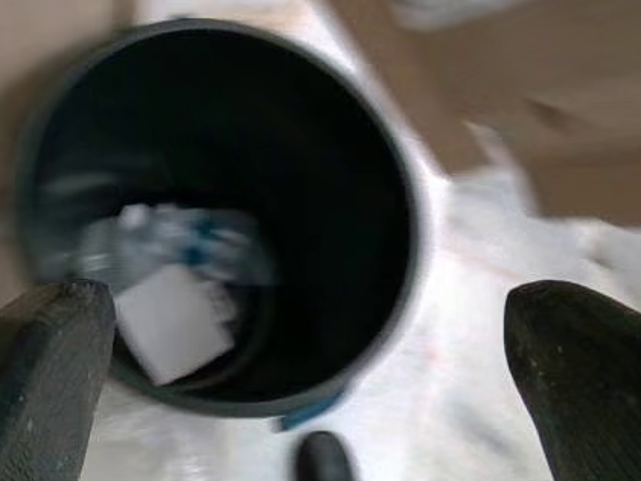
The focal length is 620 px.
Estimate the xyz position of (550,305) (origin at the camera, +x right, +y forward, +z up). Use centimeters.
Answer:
(3.3, 9.2, -0.9)

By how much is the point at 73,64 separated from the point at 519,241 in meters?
0.643

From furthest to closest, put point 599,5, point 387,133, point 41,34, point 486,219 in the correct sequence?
point 486,219 > point 387,133 > point 41,34 > point 599,5

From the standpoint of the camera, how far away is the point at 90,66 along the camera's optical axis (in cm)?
42.1

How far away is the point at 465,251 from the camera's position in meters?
0.828

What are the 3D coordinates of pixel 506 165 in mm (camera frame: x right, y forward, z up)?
(83, 287, 34)

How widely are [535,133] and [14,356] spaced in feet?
0.769

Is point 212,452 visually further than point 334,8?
Yes

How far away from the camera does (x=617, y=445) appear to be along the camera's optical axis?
0.073 metres

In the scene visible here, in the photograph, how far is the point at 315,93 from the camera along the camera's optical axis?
1.652 feet

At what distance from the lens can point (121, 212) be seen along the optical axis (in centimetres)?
62.0

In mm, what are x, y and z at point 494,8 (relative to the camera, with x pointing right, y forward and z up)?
(60, 221, 81)

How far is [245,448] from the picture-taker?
25.55 inches

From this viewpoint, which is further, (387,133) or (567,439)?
(387,133)

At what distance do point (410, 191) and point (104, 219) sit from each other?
314mm

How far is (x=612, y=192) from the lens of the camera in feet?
0.857

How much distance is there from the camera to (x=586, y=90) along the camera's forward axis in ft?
0.746

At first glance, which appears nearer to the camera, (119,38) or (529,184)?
(529,184)

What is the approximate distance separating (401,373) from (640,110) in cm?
55.3

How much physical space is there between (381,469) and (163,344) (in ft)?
0.925

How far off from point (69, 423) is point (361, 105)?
434 millimetres

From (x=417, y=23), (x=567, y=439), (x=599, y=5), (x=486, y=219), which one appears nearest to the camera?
(x=567, y=439)

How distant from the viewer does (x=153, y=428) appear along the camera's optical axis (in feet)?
2.040
